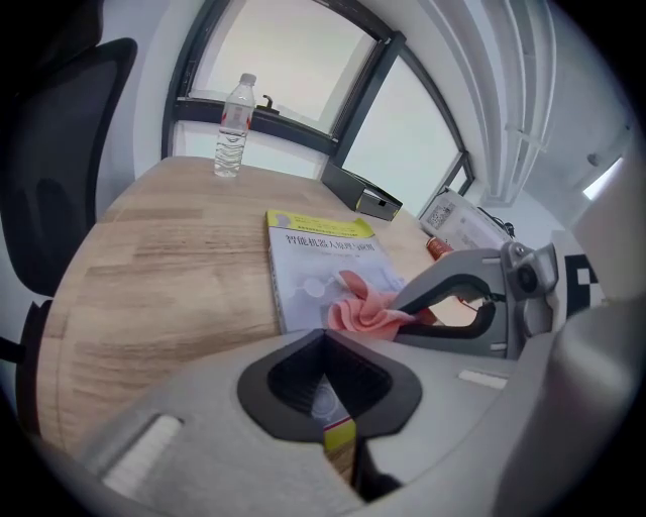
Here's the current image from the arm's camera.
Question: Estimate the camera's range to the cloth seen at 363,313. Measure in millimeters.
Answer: I'd say 118 mm.

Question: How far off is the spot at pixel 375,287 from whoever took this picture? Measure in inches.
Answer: Somewhere near 7.1 in.

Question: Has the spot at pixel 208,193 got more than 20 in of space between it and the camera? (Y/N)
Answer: N.

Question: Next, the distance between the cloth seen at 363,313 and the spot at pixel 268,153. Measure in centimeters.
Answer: I'd say 90.9 cm.

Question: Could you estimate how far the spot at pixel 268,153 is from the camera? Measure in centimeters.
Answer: Depth: 71.6 cm.

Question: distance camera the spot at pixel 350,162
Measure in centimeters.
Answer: The spot at pixel 350,162 sits about 93.1 cm away.

